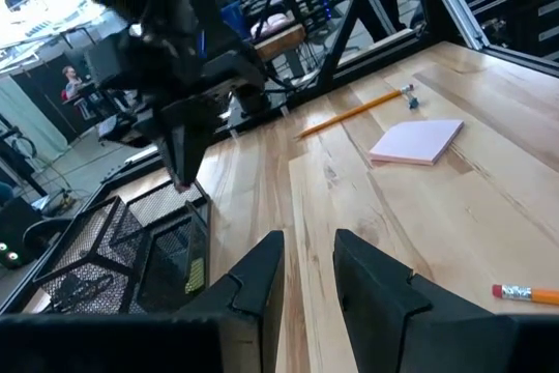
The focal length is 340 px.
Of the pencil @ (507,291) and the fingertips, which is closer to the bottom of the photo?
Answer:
The pencil @ (507,291).
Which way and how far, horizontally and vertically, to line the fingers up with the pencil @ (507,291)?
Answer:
12.8 centimetres to the right; 7.5 centimetres down.
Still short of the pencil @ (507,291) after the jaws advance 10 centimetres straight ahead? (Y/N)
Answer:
N.
